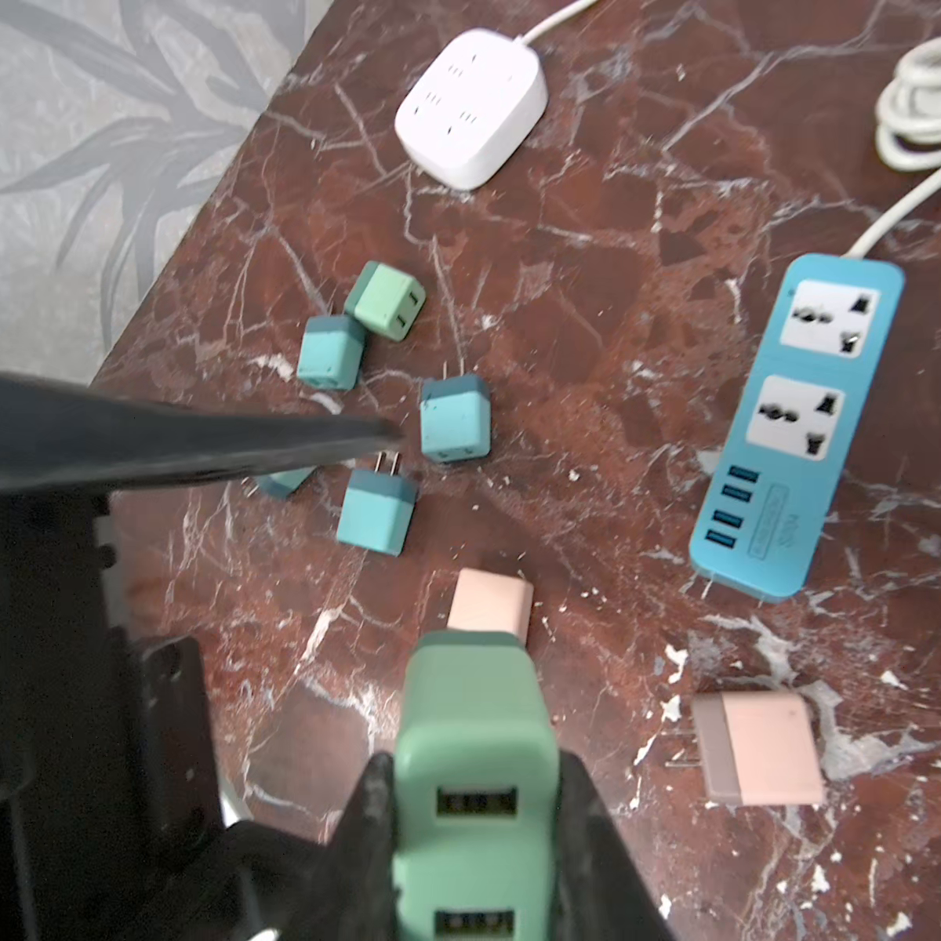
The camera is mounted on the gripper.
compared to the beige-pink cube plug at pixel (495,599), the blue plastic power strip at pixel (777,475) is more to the right in this shot.
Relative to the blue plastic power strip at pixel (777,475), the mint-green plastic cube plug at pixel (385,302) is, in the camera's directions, 20 centimetres left, 12 centimetres up and 13 centimetres forward.
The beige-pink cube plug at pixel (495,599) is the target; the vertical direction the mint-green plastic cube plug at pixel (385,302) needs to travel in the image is down.
